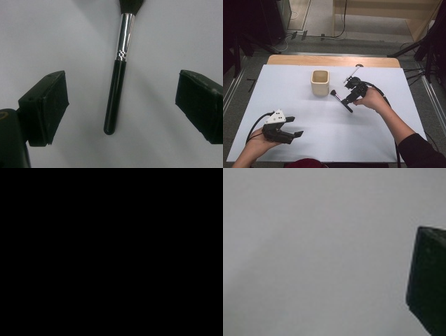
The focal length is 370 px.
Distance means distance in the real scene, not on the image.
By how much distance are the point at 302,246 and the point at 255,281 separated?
0.031 metres

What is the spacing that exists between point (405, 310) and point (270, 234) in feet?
0.236

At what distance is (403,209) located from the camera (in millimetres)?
217

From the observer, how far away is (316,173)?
0.207 meters

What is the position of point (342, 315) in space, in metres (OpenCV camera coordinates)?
(0.003, 0.028, 0.170)

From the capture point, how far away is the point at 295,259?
0.175 meters

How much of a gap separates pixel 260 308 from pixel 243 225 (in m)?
0.043

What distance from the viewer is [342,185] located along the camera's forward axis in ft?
0.688

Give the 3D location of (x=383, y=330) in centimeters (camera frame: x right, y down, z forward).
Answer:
(2.0, 3.5, 17.4)

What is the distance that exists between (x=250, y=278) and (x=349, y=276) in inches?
1.90

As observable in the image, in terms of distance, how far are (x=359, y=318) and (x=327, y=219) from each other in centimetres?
5.4

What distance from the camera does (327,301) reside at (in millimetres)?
170

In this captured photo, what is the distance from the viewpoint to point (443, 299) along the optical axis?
0.313 ft

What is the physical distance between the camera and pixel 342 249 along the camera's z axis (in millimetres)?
188

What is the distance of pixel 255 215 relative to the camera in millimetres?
179

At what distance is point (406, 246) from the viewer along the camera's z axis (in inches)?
8.04

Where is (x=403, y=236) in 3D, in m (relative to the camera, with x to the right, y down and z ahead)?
(0.034, -0.009, 0.207)
